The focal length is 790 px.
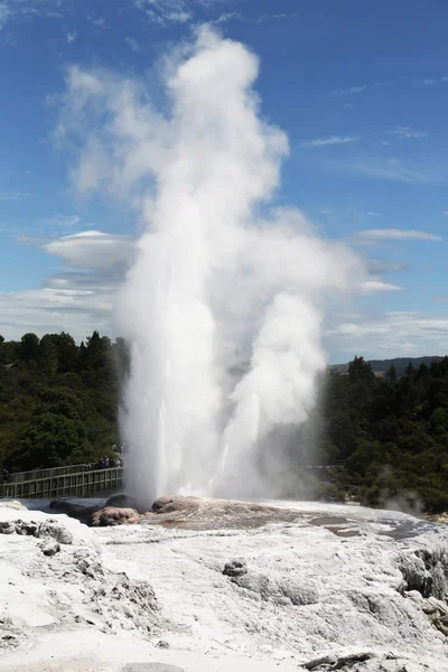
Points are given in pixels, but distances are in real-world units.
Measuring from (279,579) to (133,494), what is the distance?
467 inches

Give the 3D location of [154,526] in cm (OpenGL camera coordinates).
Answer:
(-172, -470, -1948)

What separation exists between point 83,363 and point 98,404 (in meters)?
20.9

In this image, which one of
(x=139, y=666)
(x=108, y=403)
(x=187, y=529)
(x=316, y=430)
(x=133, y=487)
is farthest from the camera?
(x=108, y=403)

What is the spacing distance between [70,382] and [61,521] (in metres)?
44.1

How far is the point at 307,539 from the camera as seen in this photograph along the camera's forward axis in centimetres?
1755

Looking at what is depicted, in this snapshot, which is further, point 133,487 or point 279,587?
point 133,487

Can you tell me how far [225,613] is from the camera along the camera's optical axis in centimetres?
1288

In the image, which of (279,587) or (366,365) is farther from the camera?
(366,365)

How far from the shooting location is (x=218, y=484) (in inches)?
1041

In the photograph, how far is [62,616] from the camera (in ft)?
35.2

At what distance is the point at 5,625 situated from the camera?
32.6 feet

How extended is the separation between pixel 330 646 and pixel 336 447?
28.6 meters

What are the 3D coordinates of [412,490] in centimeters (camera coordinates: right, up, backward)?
(700, -571, -2934)

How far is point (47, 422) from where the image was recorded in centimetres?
3831

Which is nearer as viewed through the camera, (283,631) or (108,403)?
(283,631)

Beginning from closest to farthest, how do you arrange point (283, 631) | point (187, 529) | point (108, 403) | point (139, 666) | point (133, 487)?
point (139, 666), point (283, 631), point (187, 529), point (133, 487), point (108, 403)

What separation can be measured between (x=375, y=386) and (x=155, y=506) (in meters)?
33.6

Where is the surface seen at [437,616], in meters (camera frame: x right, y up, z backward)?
(4.15, -5.46, -15.41)

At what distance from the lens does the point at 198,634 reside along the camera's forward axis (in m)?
11.7

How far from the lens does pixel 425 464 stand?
34688 millimetres

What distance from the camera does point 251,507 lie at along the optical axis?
2231 cm

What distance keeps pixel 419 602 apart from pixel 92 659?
8.22 meters
